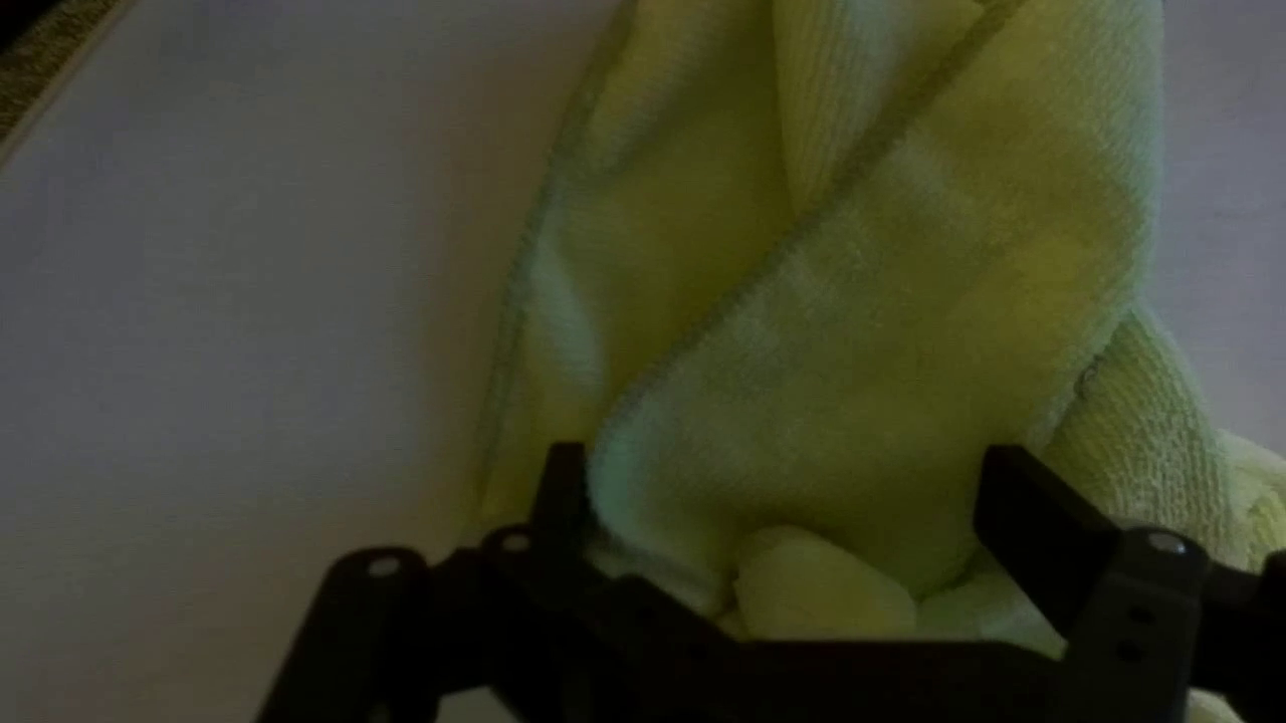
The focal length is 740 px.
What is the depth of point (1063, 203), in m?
0.152
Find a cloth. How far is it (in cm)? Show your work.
Location: (824, 304)
Opposite edges: (501, 326), (1158, 326)
Size in pixels = 1158 − 501 = 657 px
Physical size ≈ 14.1 cm
Distance from the camera = focal length × physical size ÷ size in pixels = 740 × 14.1 ÷ 657 = 15.9 cm
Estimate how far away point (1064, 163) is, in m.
0.151
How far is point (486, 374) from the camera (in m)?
0.170
